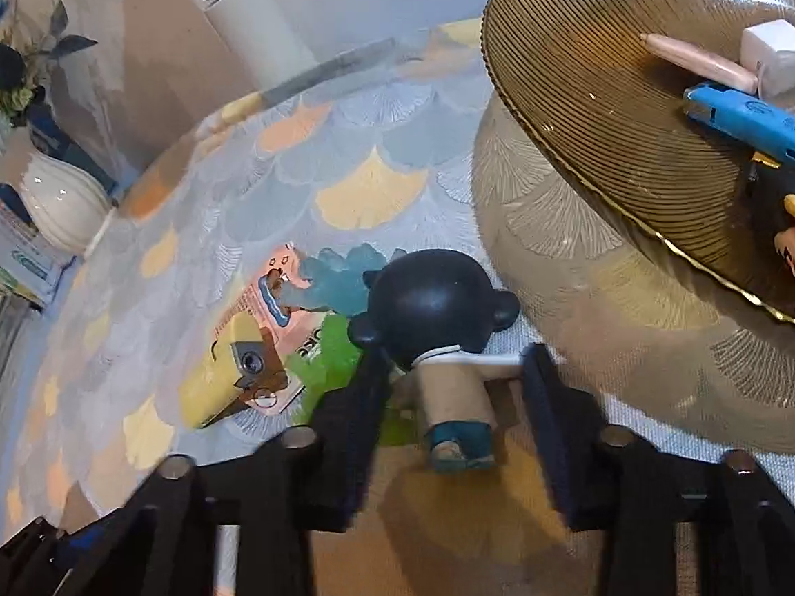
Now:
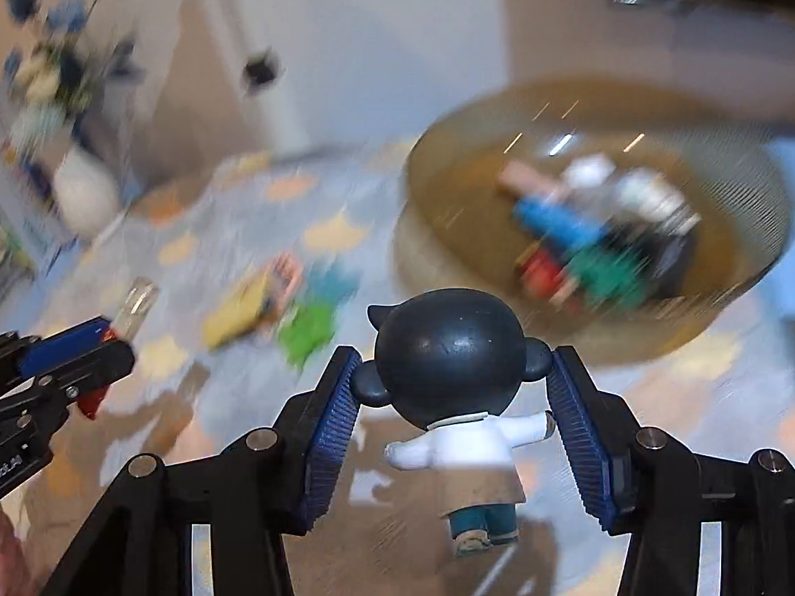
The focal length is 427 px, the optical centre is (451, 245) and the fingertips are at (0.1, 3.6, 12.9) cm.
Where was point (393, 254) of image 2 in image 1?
[475, 201]
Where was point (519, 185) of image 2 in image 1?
[681, 58]
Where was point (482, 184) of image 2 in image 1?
[617, 60]
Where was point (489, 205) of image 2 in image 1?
[637, 96]
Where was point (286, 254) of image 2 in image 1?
[287, 241]
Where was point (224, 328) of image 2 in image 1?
[205, 400]
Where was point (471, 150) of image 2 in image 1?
[579, 7]
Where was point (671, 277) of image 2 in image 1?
out of view
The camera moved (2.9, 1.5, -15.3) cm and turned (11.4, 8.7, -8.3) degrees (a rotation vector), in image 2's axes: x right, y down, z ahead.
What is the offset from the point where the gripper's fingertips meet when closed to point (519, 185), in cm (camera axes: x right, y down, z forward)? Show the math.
Match in image 1: (681, 58)
Lens distortion: too large to triangulate
Estimated depth ≈ 33.3 cm
Right of the camera ≈ 5.4 cm
Down from the camera ≈ -4.8 cm
Offset = (right, down, depth) - fingertips = (5.4, -4.8, 33.3) - (0.1, 3.6, 12.9) = (5.3, -8.4, 20.4) cm
Is that point where the fingertips would close? no
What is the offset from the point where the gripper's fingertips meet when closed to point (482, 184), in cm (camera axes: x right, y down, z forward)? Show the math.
Match in image 1: (617, 60)
Lens distortion: too large to triangulate
Estimated depth ≈ 34.2 cm
Right of the camera = (x - centre x) × depth / focal length = (482 - 451) × 34.2 / 427 = 2.5 cm
Down from the camera = (y - centre y) × depth / focal length = (184 - 245) × 34.2 / 427 = -4.9 cm
Offset = (right, down, depth) - fingertips = (2.5, -4.9, 34.2) - (0.1, 3.6, 12.9) = (2.4, -8.5, 21.3) cm
Is that point where the fingertips would close? no
